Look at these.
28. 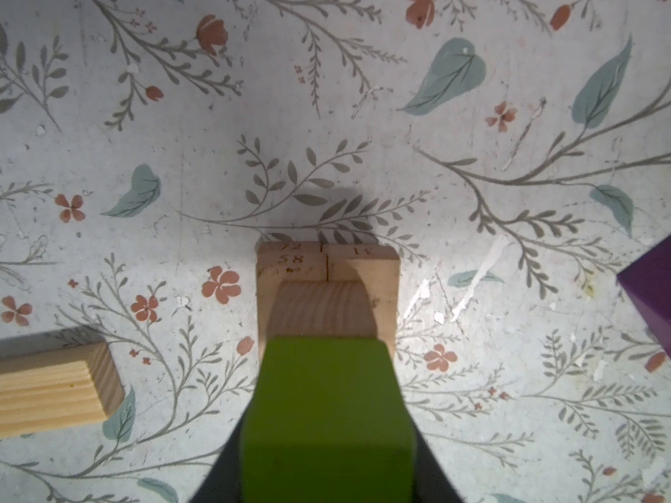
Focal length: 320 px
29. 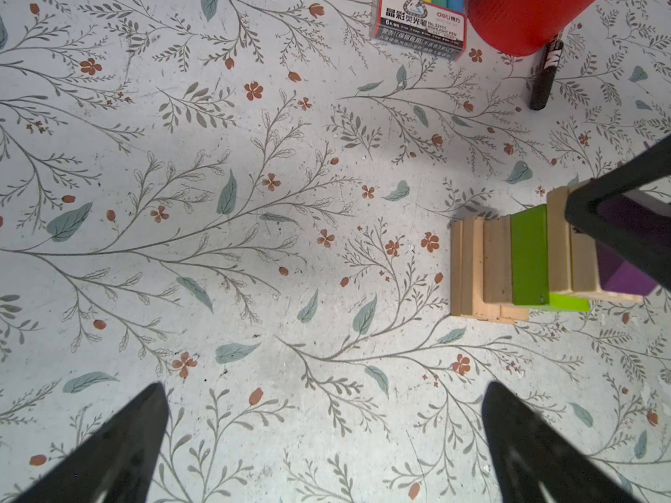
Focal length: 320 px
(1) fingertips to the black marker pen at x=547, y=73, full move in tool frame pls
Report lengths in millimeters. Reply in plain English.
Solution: The black marker pen at x=547, y=73 is 236 mm right, 66 mm up and 296 mm forward.
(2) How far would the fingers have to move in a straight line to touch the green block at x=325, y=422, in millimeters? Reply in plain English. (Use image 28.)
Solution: Roughly 39 mm.
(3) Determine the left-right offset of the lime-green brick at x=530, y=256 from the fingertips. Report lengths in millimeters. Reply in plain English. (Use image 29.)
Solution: It comes to 137 mm right.
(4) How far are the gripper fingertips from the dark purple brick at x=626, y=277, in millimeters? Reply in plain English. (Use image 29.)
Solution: That's about 175 mm.
